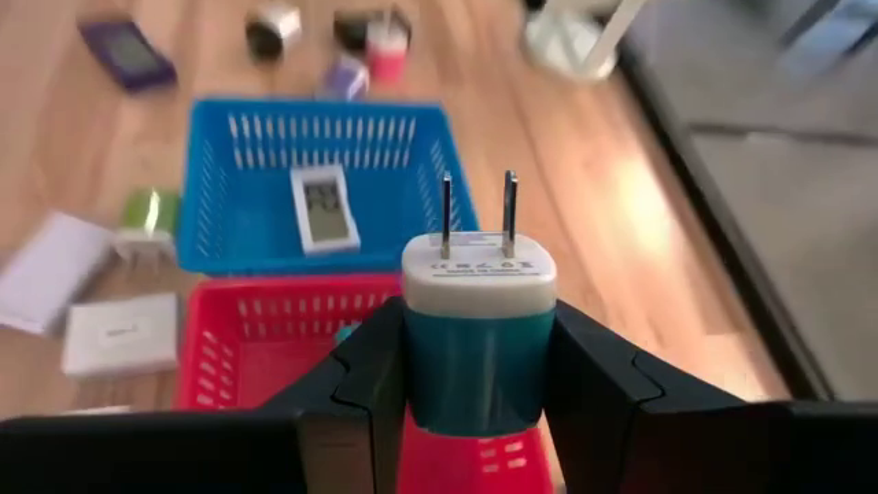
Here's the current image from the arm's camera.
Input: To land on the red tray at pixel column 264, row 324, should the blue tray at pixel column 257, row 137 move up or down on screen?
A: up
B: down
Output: B
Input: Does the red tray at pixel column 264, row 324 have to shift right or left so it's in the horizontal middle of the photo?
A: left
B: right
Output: B
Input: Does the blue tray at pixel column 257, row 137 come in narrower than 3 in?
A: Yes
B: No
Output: B
